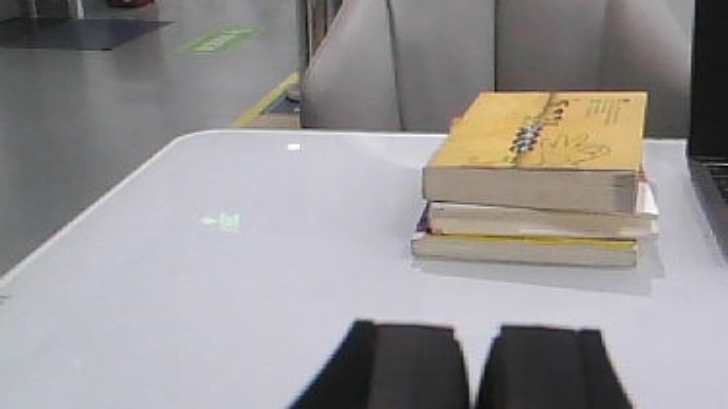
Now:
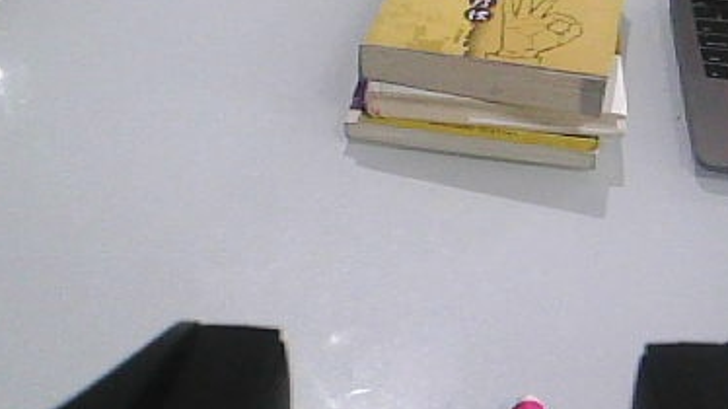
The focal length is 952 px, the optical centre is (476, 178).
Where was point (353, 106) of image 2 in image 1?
[418, 230]
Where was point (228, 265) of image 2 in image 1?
[314, 333]
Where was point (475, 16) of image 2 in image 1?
[519, 149]
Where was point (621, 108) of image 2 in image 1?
[653, 211]
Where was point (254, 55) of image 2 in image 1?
[329, 214]
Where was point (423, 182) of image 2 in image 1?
[483, 280]
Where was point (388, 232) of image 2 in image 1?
[455, 310]
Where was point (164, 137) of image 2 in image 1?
[255, 262]
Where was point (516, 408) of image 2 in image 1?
hidden
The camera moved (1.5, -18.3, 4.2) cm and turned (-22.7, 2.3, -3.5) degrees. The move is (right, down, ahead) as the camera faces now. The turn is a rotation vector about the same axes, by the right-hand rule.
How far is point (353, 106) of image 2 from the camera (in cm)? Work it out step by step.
Match in image 1: (418, 230)
Lens distortion: small
With the camera's turn undone = (418, 230) rotated by (22.7, -2.3, 3.5) degrees = (383, -166)
Parallax in y = -166 - 106 = -272 px
Pixels from centre = -166 - 178 = -344 px
Depth = (focal length * move down - pixels from centre * move ahead) / parallax = (952 * (-18.3) - (-344) * 4.2) / (-272) = (-17421.6 - (-1444.8)) / (-272) = -15976.8 / (-272) = 58.7 cm
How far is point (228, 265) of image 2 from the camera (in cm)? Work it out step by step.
Match in image 1: (314, 333)
Lens distortion: small
With the camera's turn undone = (314, 333) rotated by (22.7, -2.3, 3.5) degrees = (273, -62)
Parallax in y = -62 - 265 = -327 px
Pixels from centre = -62 - 178 = -240 px
Depth = (focal length * move down - pixels from centre * move ahead) / parallax = (952 * (-18.3) - (-240) * 4.2) / (-327) = (-17421.6 - (-1008)) / (-327) = -16413.6 / (-327) = 50.2 cm
